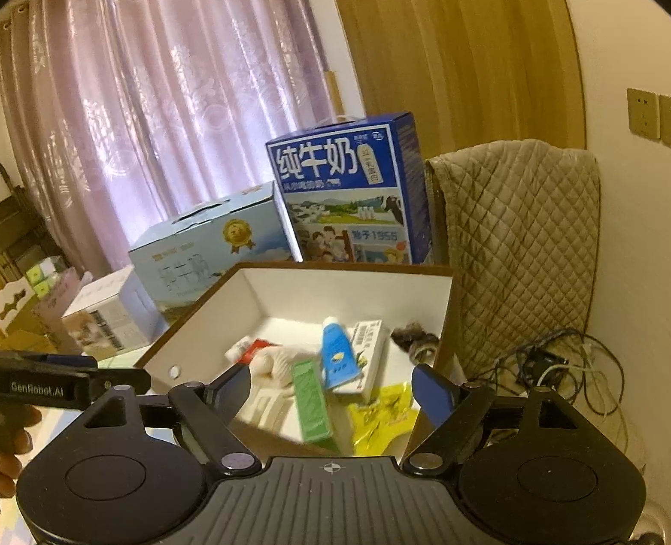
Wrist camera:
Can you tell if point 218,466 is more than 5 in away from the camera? No
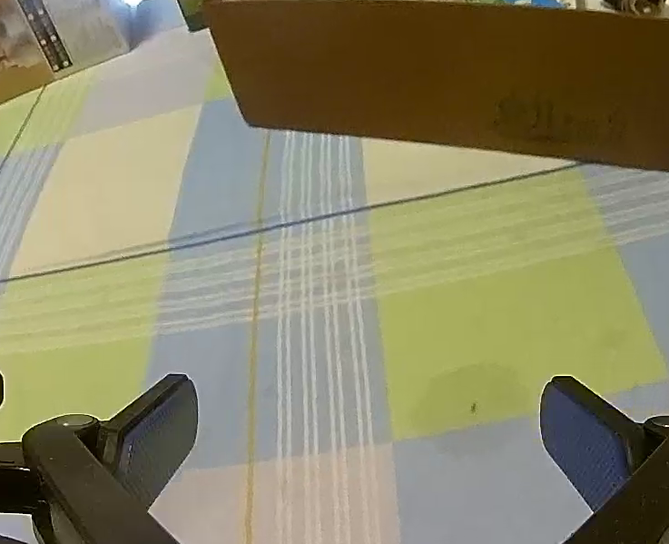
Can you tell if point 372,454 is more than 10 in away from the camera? Yes
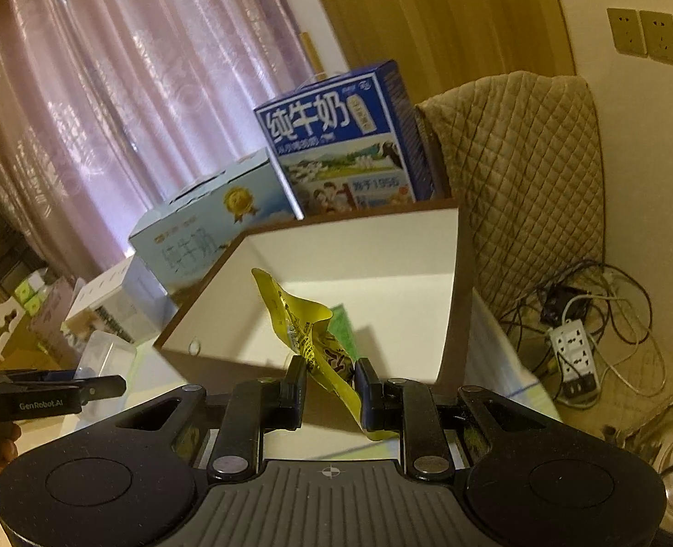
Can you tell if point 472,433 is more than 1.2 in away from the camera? Yes
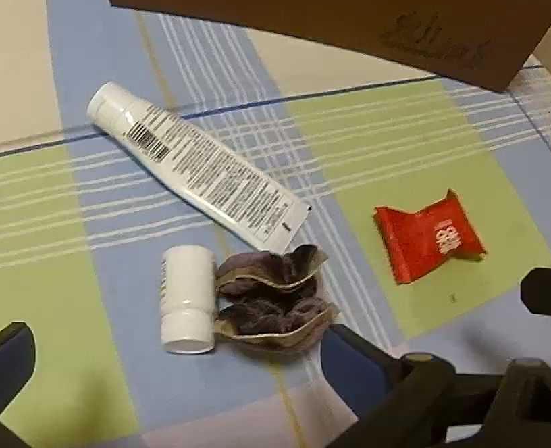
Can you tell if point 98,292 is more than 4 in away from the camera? Yes
